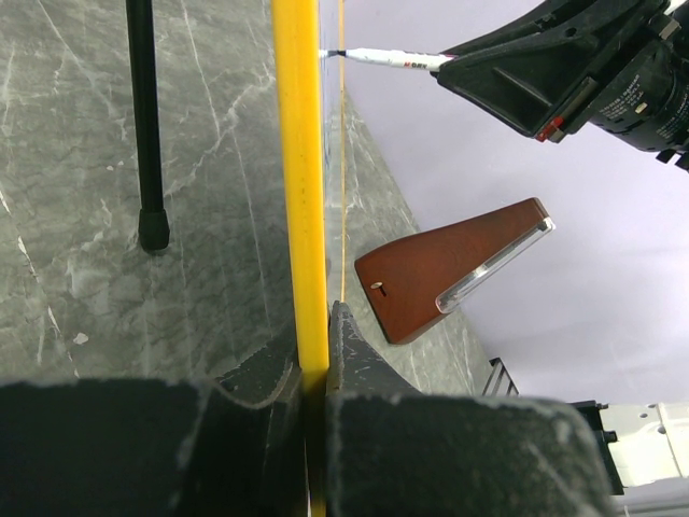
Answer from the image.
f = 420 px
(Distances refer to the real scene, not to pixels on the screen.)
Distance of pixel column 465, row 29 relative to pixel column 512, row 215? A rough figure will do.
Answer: About 43 cm
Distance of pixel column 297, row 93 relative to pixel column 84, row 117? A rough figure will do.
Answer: About 28 cm
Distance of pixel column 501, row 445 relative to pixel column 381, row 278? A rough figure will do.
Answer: About 43 cm
